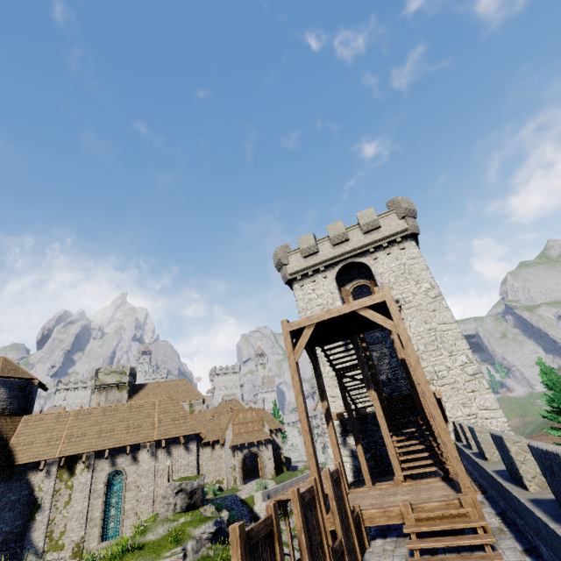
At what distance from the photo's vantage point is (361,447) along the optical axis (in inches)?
500

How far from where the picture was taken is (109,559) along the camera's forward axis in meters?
13.6

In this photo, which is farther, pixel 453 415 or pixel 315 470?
pixel 453 415

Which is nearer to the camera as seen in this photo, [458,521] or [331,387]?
[458,521]

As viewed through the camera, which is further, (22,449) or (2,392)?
(2,392)

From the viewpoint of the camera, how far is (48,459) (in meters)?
18.5

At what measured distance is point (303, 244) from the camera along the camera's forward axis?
23.1 metres

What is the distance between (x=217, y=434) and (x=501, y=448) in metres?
42.3

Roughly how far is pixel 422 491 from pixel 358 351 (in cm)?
498

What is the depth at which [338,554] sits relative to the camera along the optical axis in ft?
18.1

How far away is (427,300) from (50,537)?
91.2 ft

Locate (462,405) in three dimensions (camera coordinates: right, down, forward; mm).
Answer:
(10142, 6965, 15641)

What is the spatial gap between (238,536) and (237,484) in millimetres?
41212

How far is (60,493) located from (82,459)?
210 centimetres

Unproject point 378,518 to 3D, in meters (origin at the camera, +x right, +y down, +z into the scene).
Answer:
(2.58, 6.28, 7.41)

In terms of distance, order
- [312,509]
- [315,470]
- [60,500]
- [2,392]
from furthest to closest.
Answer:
[2,392]
[60,500]
[315,470]
[312,509]

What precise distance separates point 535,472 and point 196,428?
2211 cm

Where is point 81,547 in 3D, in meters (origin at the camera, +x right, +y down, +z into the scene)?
(-12.25, 16.40, 17.23)

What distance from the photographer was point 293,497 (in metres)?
4.82

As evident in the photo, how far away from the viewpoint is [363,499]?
29.6ft

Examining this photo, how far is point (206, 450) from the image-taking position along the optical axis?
131 ft

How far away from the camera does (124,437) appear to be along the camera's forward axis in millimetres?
20703

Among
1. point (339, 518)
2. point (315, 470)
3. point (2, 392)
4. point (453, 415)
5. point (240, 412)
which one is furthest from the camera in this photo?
point (240, 412)
